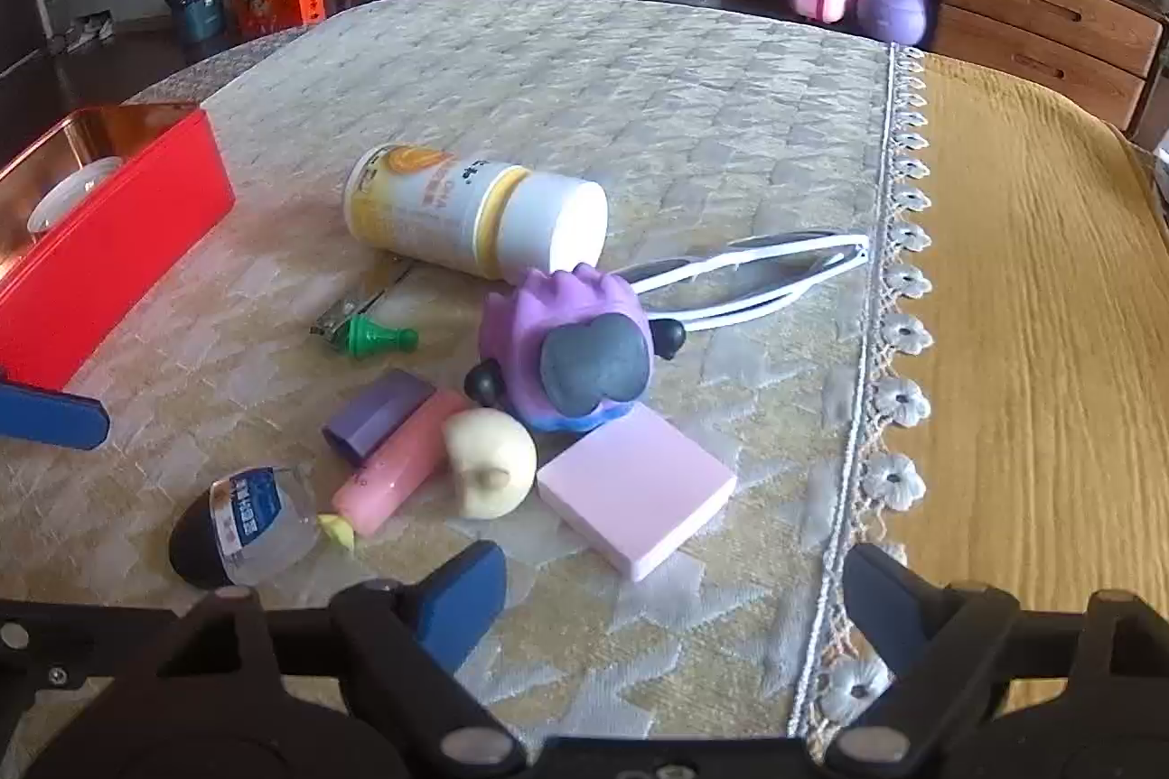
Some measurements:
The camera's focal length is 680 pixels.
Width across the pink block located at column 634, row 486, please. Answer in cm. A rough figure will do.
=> 4 cm
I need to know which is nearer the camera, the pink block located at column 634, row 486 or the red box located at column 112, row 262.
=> the pink block
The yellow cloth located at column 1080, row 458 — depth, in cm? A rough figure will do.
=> 21 cm
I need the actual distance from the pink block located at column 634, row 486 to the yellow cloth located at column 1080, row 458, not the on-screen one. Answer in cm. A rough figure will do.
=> 16 cm
